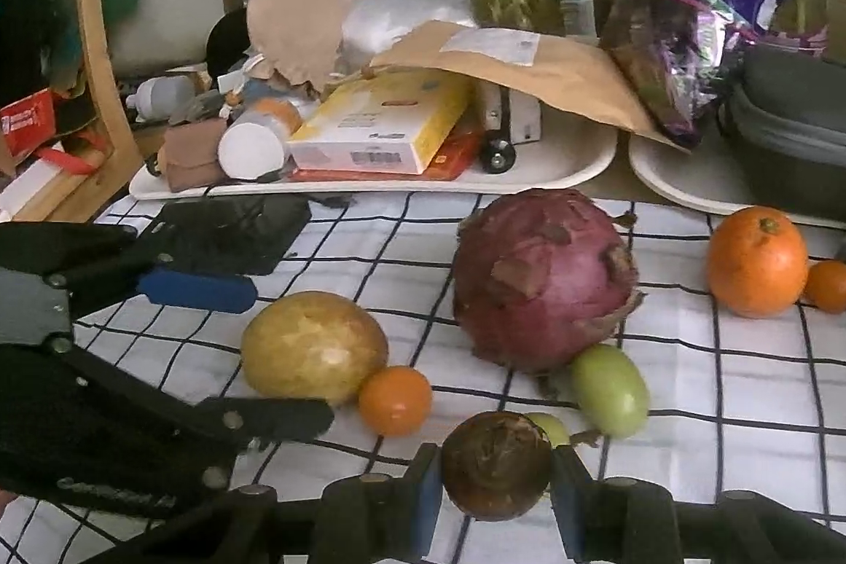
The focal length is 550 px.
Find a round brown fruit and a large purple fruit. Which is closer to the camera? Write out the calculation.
Round brown fruit: at (495, 463), depth ≈ 13.9 cm
Large purple fruit: at (543, 286), depth ≈ 19.7 cm
Depths: 13.9 < 19.7
Closer to the camera: round brown fruit
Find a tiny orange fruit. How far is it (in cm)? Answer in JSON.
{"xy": [832, 286], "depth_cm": 23.6}
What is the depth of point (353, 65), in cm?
40.9
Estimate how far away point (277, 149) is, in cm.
36.1
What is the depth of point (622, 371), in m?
0.207
